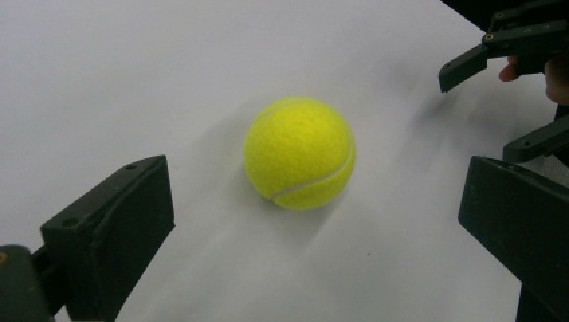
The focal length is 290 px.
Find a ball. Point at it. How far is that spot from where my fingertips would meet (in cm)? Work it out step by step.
Where the fingertips would meet: pixel (310, 166), depth ≈ 11.2 cm
Ball: pixel (301, 153), depth ≈ 14.5 cm
Ahead = object depth - fingertip depth = 14.5 - 11.2 = 3.3 cm
Right of the fingertips ≈ -0.2 cm
Down from the fingertips ≈ -0.6 cm
Straight-line distance = √(ahead² + right² + down²) = √(3.3² + (-0.2)² + (-0.6)²) = 3.4 cm
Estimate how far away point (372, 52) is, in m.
0.297
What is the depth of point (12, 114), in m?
0.174
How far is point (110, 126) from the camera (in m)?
0.187
